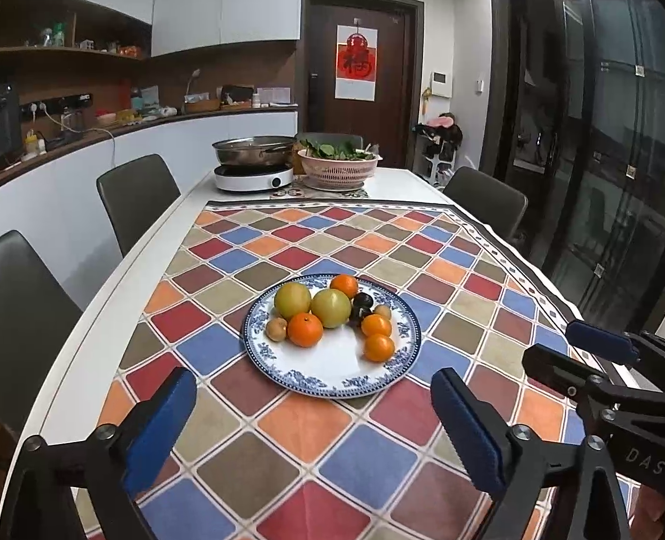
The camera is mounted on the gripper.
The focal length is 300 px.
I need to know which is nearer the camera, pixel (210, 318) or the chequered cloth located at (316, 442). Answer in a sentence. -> Looking at pixel (210, 318) and the chequered cloth located at (316, 442), the camera sits closer to the chequered cloth located at (316, 442).
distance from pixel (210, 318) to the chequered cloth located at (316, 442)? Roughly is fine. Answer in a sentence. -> The distance from pixel (210, 318) to the chequered cloth located at (316, 442) is 9 inches.
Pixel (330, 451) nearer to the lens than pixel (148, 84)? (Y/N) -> Y
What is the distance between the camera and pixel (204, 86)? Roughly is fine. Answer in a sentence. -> The estimated depth of pixel (204, 86) from the camera is 68 inches.
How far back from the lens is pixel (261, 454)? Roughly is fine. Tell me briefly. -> Pixel (261, 454) has a depth from the camera of 9 inches.
